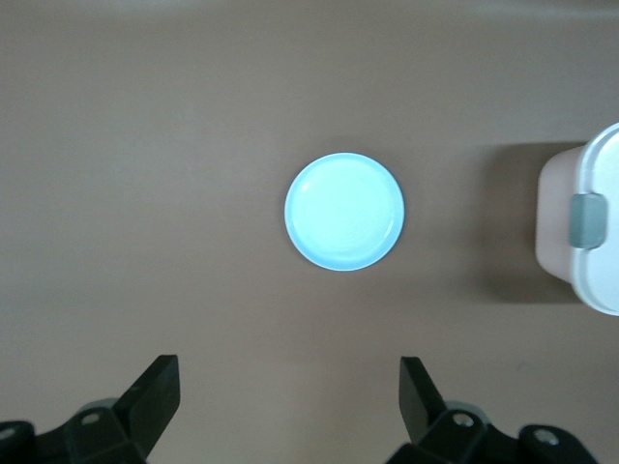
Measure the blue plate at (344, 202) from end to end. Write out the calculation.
Real span: about 18.7 cm
Edge pixels: (284, 211), (403, 211)
Apparent span = 403 - 284 = 119 px
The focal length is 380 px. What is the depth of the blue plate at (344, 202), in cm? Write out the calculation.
Depth = focal length * real span / apparent span = 380 * 18.7 / 119 = 59.7 cm
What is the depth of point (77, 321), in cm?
64.5
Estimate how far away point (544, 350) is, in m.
0.620
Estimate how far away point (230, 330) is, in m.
0.637
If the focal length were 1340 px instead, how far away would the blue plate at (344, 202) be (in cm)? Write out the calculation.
Depth = focal length * real span / apparent span = 1340 * 18.7 / 119 = 210.6 cm
